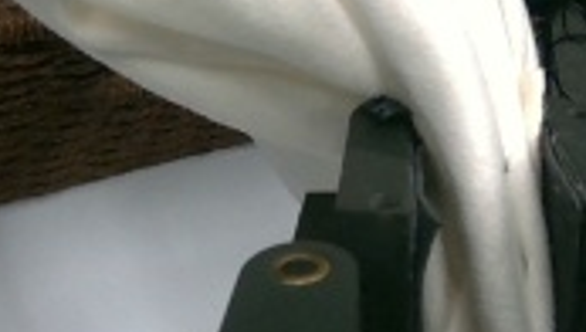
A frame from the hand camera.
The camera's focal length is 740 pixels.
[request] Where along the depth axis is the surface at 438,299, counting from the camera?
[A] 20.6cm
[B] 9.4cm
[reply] B
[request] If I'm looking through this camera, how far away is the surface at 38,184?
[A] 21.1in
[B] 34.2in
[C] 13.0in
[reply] C
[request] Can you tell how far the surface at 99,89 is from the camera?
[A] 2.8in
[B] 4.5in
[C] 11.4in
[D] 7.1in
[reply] C
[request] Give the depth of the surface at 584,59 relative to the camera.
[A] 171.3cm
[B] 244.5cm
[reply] A
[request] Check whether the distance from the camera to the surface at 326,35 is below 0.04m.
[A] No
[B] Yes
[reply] A
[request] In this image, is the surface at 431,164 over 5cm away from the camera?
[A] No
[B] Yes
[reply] B
